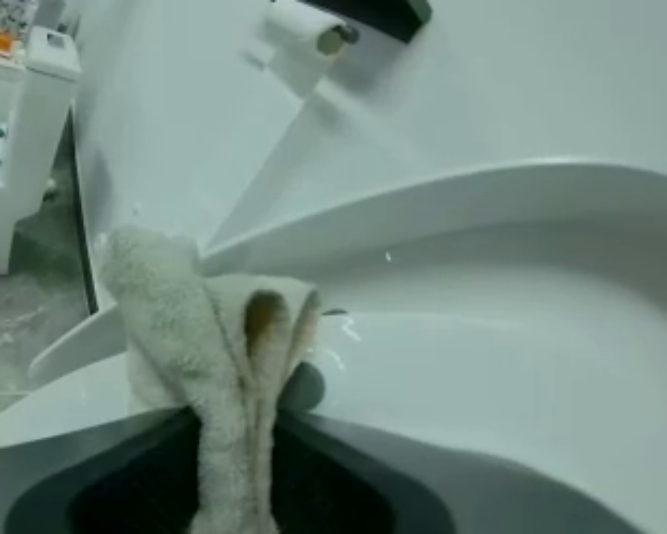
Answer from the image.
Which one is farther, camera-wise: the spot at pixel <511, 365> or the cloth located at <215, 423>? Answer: spot at pixel <511, 365>
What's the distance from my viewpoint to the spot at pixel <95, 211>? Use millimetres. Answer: 899
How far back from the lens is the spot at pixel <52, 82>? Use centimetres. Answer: 43.7
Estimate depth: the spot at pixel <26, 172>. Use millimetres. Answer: 519
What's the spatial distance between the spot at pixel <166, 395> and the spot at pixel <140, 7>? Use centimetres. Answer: 149.2
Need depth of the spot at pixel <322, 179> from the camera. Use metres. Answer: 0.391
